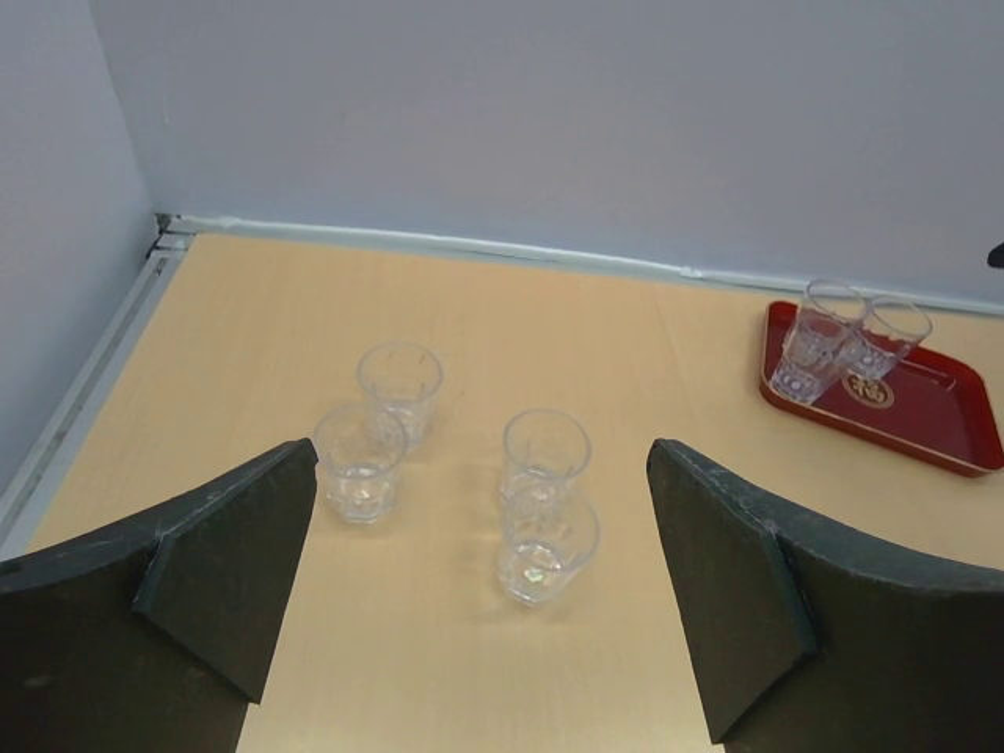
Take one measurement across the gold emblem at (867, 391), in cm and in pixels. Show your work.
Actual span ≈ 5.4 cm
Opposite edges: (844, 386), (893, 397)
Span in the image = sqrt((893 - 844)^2 + (397 - 386)^2) = 50 px
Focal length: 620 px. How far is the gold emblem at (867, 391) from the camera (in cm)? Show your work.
Distance = focal length * actual span / span in the image = 620 * 5.4 / 50 = 67.0 cm
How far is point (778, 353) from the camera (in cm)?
64.9
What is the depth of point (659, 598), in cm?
44.4
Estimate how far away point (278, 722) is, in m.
0.354
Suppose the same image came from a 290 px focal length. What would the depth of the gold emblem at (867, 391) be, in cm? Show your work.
Distance = focal length * actual span / span in the image = 290 * 5.4 / 50 = 31.3 cm
